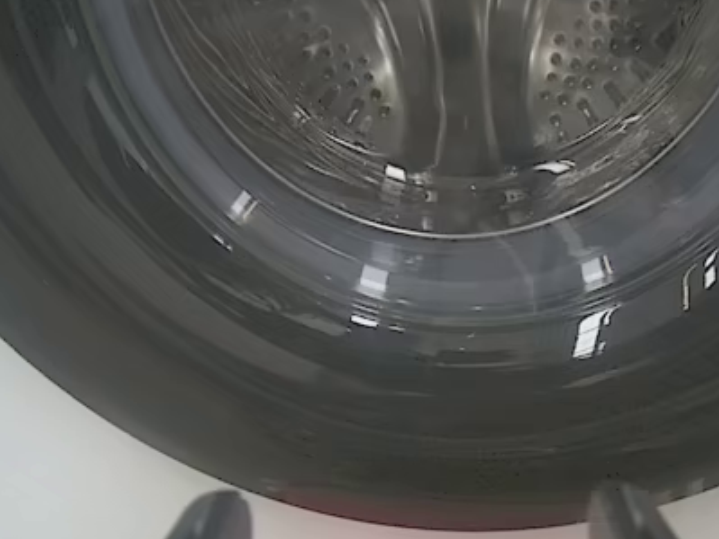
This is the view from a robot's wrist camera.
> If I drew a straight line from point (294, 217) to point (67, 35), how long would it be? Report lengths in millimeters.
119 millimetres
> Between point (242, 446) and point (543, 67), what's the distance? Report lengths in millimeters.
220 millimetres
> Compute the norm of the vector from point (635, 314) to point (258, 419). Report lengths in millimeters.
180 millimetres
